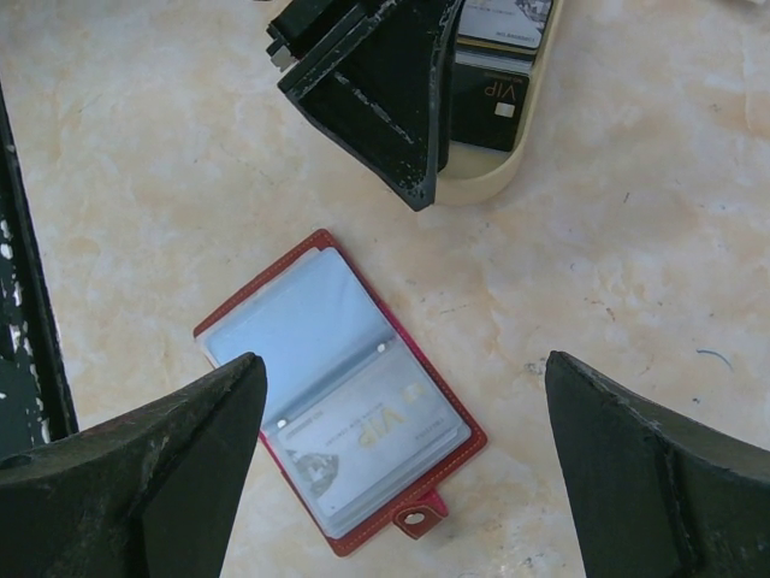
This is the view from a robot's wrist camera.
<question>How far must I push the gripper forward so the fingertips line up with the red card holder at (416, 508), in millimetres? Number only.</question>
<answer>7</answer>
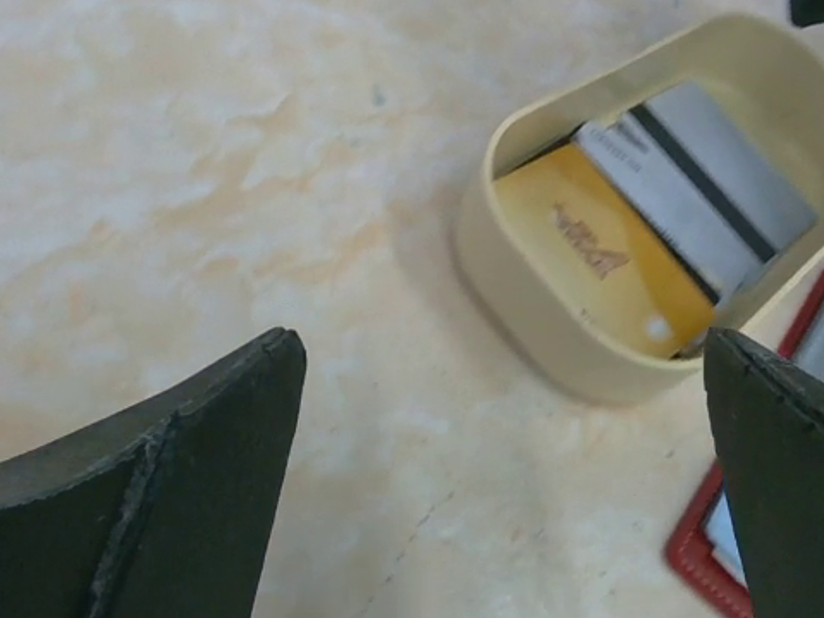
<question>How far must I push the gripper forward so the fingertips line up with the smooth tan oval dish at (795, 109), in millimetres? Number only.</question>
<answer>184</answer>
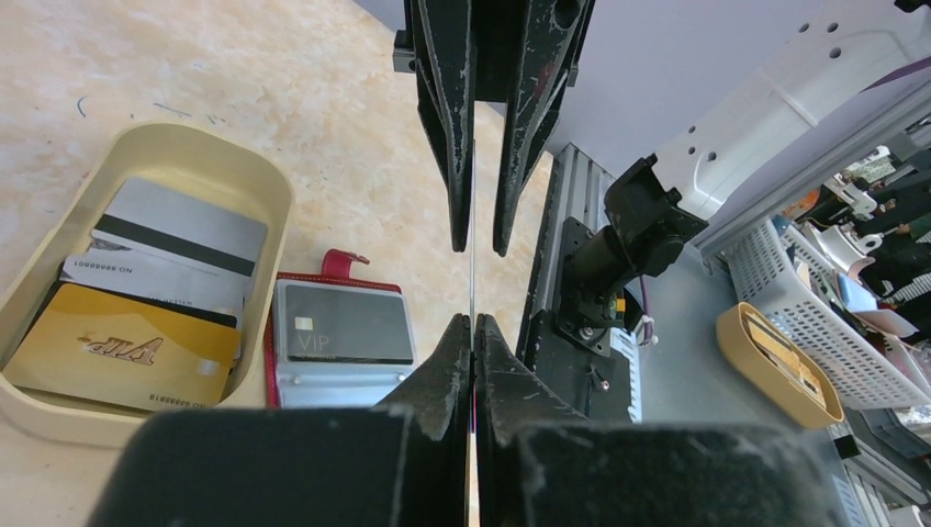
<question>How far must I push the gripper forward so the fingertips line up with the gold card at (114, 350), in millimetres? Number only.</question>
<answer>33</answer>
